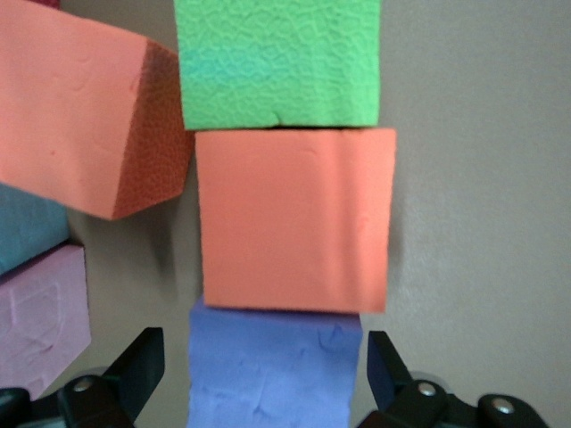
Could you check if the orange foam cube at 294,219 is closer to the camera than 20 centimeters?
yes
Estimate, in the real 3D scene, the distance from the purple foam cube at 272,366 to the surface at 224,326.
2.2 centimeters
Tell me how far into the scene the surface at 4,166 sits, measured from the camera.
11.4 centimeters
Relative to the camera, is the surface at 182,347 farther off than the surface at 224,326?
yes
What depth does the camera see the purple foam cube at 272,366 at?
12.0 centimeters
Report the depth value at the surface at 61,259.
16.8 centimeters
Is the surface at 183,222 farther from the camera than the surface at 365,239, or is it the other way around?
the surface at 183,222
